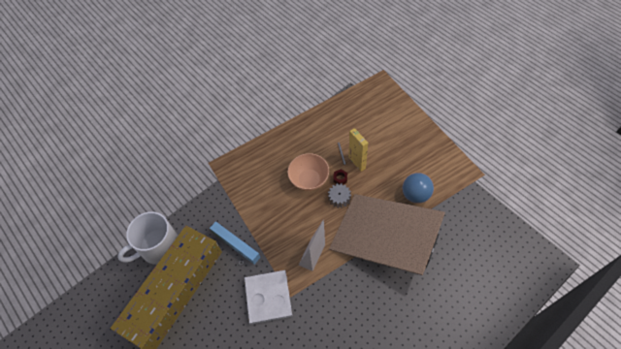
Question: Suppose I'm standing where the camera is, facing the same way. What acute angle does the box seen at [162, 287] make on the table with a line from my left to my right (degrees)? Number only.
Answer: 61

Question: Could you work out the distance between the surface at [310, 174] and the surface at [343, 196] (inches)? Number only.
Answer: 4

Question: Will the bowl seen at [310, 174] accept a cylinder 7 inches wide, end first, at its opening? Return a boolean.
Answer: False

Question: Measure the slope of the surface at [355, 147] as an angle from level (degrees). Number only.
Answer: 90

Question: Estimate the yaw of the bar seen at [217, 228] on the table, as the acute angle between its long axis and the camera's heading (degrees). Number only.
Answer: 48

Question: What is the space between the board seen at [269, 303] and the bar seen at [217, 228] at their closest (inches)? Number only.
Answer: 1

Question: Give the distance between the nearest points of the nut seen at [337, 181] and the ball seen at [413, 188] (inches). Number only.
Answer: 5

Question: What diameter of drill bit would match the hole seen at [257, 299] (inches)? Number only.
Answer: 1

